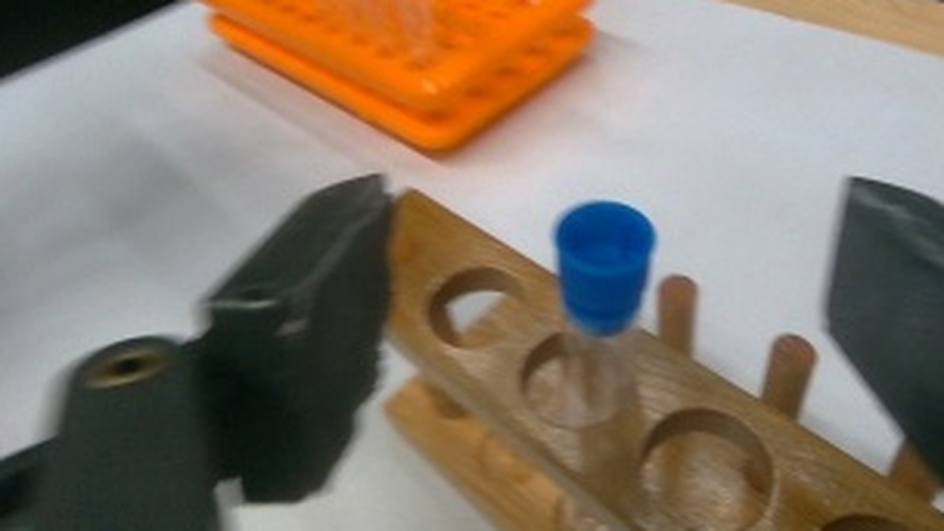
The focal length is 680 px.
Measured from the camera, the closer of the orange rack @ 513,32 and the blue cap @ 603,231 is the blue cap.
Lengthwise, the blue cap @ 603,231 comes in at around 2.2 centimetres.
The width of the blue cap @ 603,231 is 1.3 centimetres.
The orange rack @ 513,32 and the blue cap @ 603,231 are 22.7 centimetres apart.
